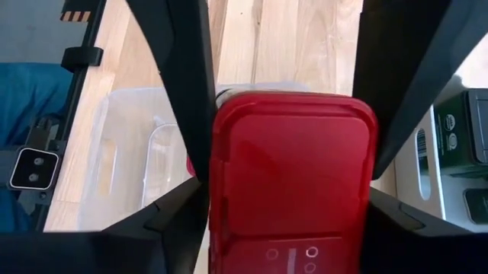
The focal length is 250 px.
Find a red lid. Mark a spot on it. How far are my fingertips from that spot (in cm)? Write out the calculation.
Where the fingertips would meet: at (270, 181), depth: about 10.9 cm
Red lid: at (293, 145), depth: about 6.5 cm
Forward = object depth - fingertip depth = 6.5 - 10.9 = -4.4 cm
Right of the fingertips: about 0.2 cm
Down from the fingertips: about -1.7 cm
Straight-line distance = sqrt(forward^2 + right^2 + down^2) = sqrt((-4.4)^2 + 0.2^2 + (-1.7)^2) = 4.7 cm
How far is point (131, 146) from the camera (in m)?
0.30
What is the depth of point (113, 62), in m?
0.33
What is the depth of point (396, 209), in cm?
6.9
